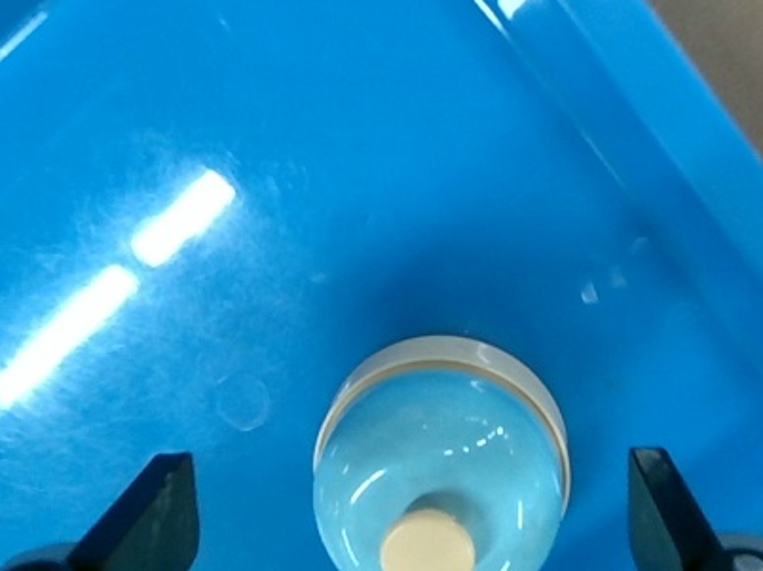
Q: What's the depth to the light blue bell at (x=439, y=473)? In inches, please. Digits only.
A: 6.2
